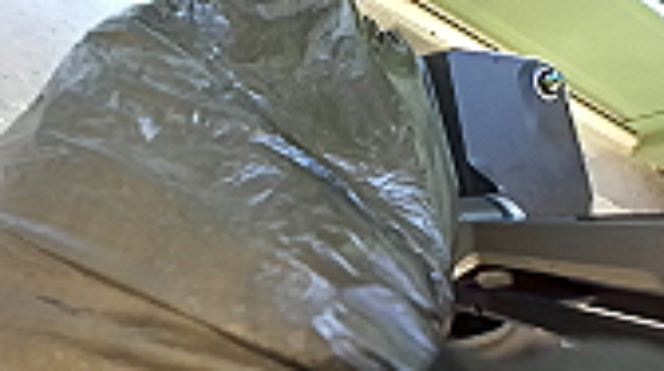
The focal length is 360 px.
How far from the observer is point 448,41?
0.84 meters

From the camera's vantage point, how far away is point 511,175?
55.4 cm

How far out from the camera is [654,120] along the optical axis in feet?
3.21

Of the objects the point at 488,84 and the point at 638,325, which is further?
the point at 488,84

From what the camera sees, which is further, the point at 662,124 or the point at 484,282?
the point at 662,124

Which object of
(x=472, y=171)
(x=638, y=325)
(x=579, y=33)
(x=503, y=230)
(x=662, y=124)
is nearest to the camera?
(x=638, y=325)

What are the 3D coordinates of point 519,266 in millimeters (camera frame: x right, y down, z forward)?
(128, 55, 244)

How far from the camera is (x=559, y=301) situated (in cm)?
23.4

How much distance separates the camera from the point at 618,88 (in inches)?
36.50

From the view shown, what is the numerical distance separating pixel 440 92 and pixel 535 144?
0.18 meters

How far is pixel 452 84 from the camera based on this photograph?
0.55m

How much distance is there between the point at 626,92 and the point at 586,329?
1007 millimetres

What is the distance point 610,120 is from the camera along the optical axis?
1.01 m

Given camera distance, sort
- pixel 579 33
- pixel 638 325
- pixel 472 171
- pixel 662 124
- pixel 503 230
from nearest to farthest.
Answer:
pixel 638 325
pixel 503 230
pixel 472 171
pixel 579 33
pixel 662 124

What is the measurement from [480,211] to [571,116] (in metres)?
0.33

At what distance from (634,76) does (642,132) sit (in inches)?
8.90

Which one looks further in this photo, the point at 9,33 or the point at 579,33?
the point at 579,33

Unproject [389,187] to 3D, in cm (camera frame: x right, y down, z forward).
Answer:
(2.4, 0.0, 15.0)

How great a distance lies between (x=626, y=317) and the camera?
0.20m

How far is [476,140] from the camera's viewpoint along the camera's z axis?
1.788 ft

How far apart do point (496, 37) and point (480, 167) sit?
52.6 cm

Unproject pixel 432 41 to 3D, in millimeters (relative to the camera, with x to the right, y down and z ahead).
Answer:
(232, -335, 826)

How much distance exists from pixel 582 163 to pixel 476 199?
0.28m
